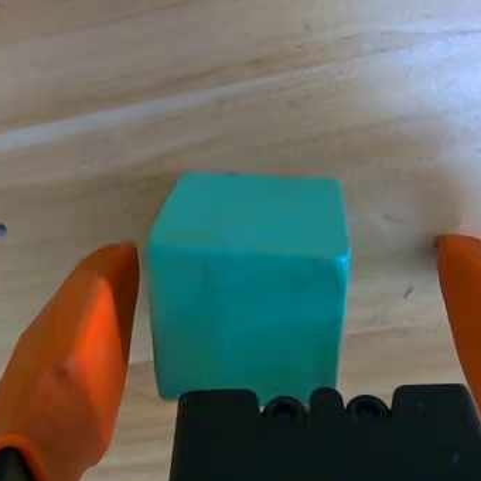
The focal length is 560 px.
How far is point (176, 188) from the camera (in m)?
0.133
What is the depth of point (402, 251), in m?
0.149
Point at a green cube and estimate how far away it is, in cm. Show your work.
Position in the image: (249, 283)
Endpoints: (149, 289), (347, 289)
Size in pixels = 347 − 149 = 198 px
True size ≈ 3.9 cm
Distance from the camera = focal length × true size / size in pixels = 560 × 3.9 / 198 = 11.0 cm
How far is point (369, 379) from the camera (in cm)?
17.0
